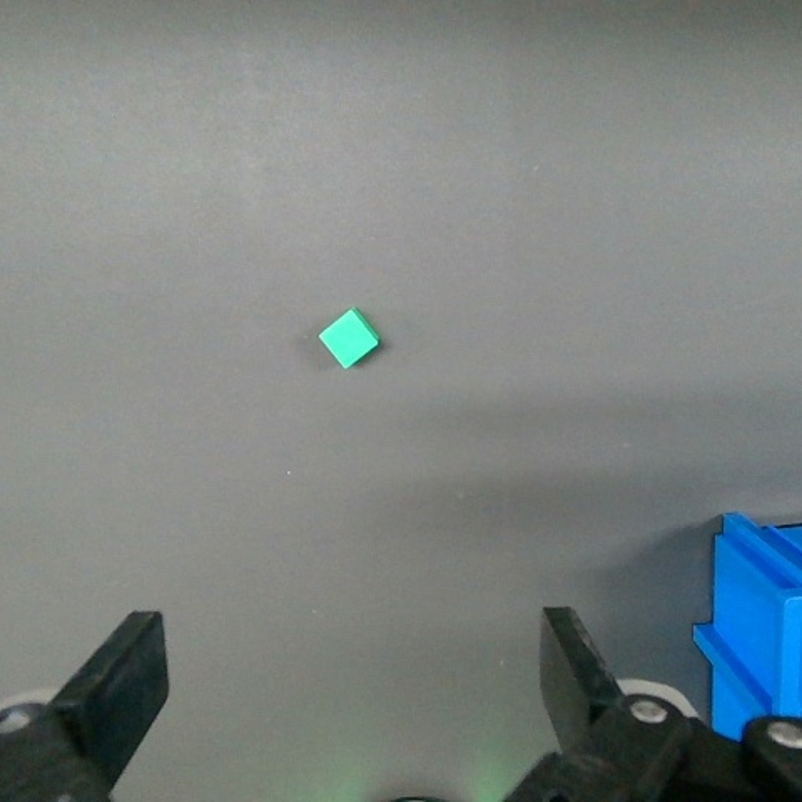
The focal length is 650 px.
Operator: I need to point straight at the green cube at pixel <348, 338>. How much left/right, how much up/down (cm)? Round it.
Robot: Translate 3 centimetres to the left and 9 centimetres up.
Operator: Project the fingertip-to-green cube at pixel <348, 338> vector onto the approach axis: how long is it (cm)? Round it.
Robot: Roughly 38 centimetres.
